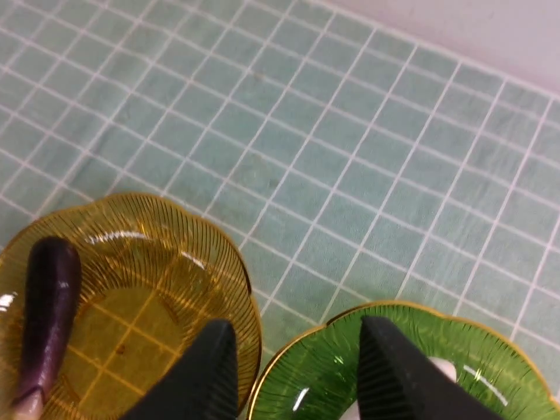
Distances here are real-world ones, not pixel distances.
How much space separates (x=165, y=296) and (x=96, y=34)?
322 millimetres

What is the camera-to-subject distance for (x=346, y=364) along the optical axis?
0.420 meters

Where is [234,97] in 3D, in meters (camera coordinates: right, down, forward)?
(-0.048, -0.118, 0.556)

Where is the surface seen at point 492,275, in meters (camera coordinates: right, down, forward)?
(0.186, 0.058, 0.464)

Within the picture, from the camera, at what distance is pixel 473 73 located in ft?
1.812

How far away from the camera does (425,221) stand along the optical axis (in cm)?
48.8

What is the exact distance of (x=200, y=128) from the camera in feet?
1.780

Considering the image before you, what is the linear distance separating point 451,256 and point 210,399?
16.49 inches

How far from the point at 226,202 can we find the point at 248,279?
0.300ft

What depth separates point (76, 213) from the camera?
1.544 feet

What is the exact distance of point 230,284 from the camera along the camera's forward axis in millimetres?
447

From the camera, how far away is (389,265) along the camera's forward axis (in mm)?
473

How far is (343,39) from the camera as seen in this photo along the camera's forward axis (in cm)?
57.9

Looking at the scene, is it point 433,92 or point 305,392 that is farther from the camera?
point 433,92

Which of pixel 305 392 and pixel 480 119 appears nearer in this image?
pixel 305 392

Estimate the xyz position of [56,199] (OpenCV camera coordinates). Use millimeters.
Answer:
(-217, -10, 517)

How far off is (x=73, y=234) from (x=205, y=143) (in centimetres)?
15.4

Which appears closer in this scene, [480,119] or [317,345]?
[317,345]

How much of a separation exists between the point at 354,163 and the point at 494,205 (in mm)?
135

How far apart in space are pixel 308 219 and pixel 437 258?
0.120 meters

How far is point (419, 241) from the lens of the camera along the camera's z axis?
0.481 metres
